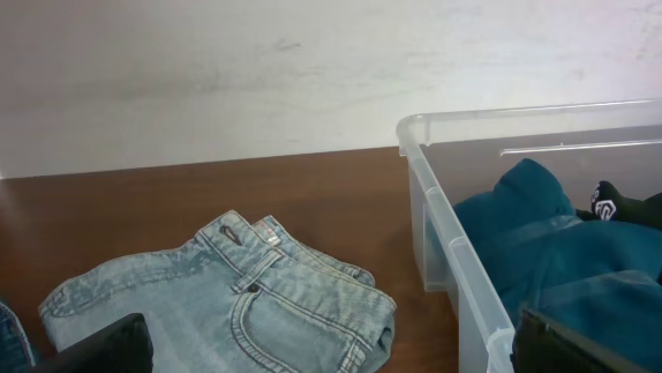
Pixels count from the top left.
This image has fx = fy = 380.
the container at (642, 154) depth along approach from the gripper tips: 0.274 m
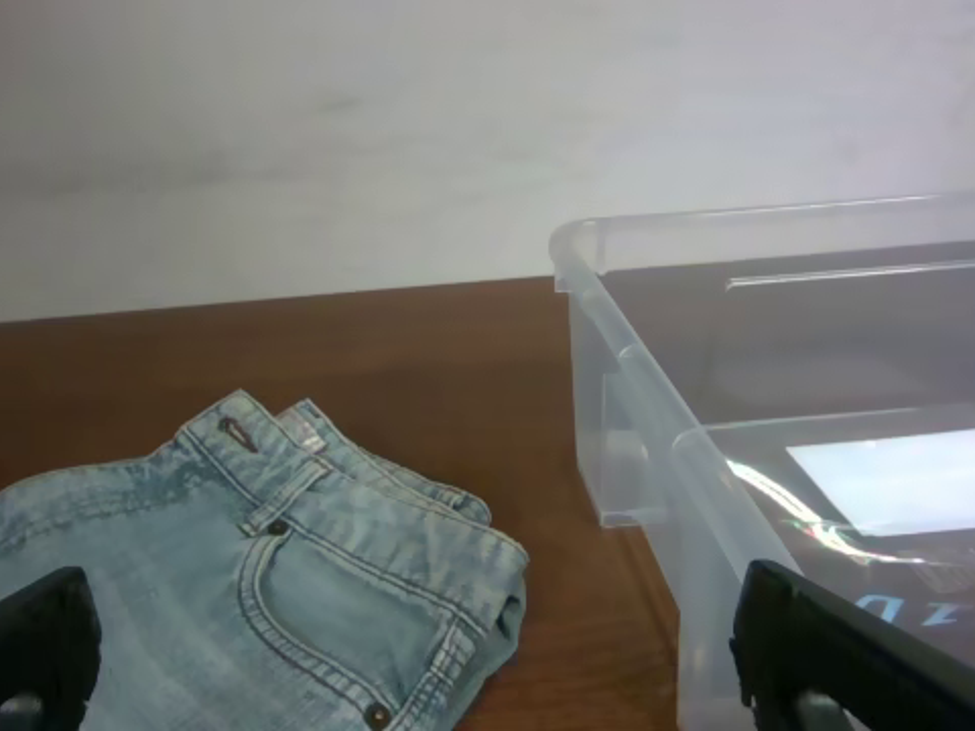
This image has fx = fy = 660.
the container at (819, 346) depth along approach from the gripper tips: 0.275 m
